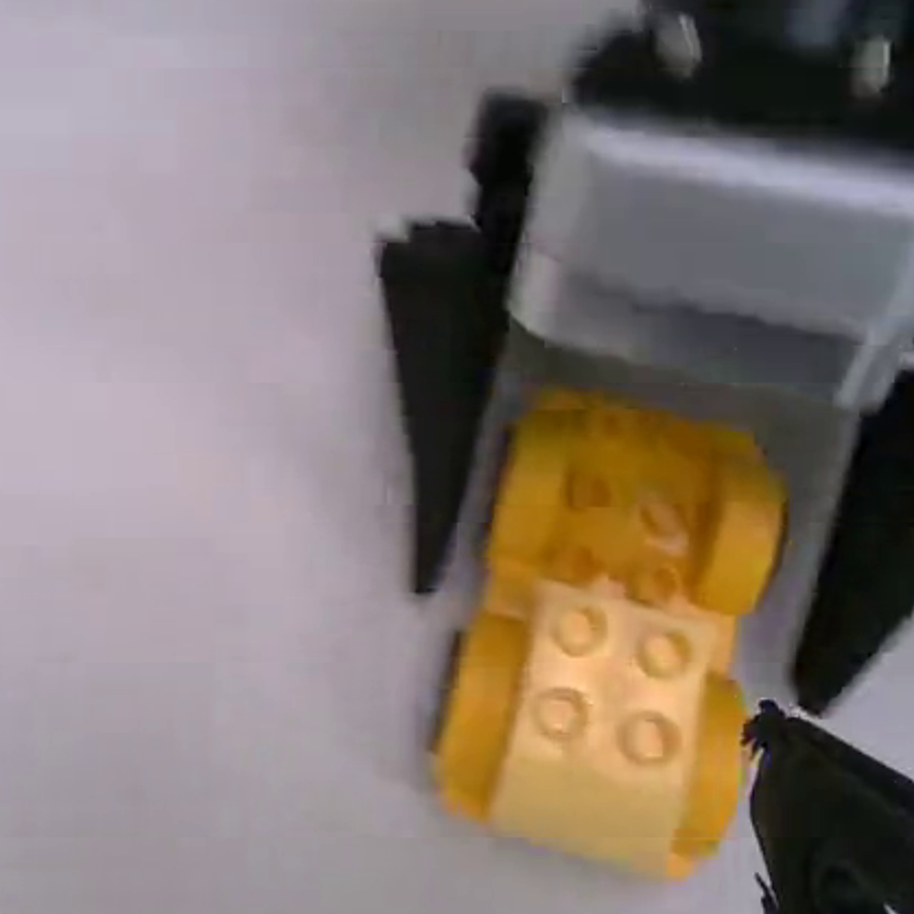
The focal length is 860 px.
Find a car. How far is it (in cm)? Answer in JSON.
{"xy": [624, 486], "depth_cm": 18.7}
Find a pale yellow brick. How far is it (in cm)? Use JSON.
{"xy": [606, 698], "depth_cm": 15.8}
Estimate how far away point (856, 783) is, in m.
0.077
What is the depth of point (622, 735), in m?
0.155
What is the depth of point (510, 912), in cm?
18.2
